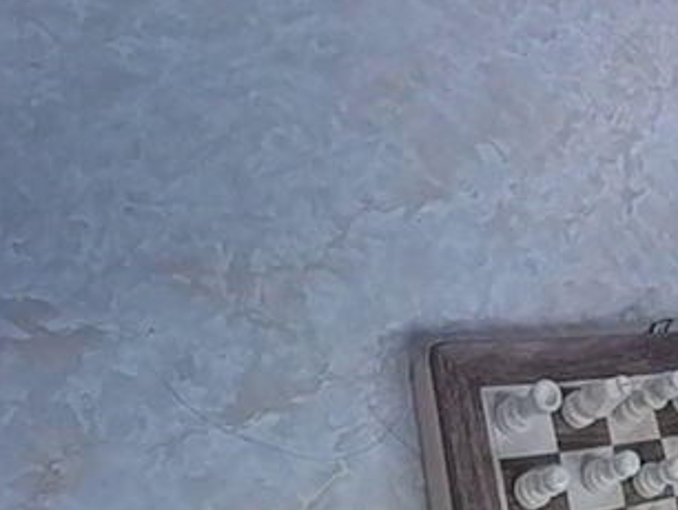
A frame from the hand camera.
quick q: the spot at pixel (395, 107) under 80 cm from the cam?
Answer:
Yes
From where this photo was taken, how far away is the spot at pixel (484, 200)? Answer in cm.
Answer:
42.1
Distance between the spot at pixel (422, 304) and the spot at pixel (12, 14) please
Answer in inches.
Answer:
10.4
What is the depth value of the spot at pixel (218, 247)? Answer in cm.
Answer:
35.9
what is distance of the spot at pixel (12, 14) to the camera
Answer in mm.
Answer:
384
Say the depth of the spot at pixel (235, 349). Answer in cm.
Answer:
33.9
